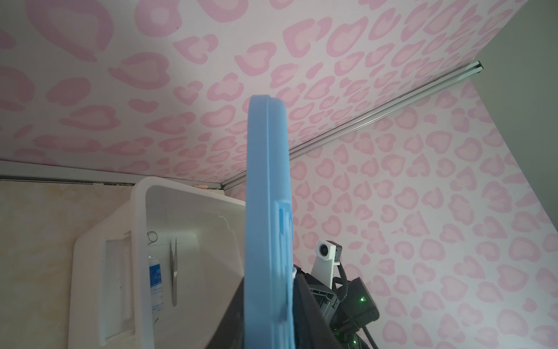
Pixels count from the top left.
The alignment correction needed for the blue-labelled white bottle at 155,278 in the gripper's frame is 21.3 cm left and 24.0 cm down.
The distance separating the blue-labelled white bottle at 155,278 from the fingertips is 37.1 cm.
